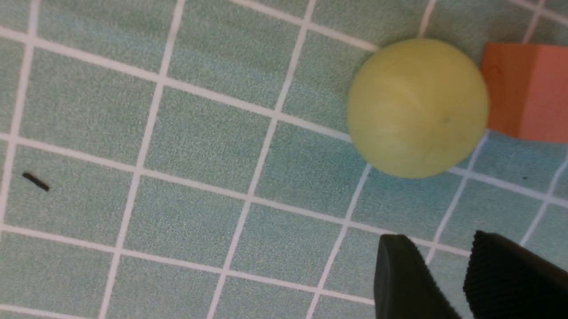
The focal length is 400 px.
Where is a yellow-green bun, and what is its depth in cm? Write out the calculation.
Location: (419, 101)
Endpoints: (347, 108), (488, 108)
Apparent size = 488 − 347 = 141 px
Physical size ≈ 5.4 cm
Distance = focal length × physical size / apparent size = 400 × 5.4 / 141 = 15.3 cm
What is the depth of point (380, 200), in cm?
19.4
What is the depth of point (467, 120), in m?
0.152
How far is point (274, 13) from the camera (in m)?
0.165
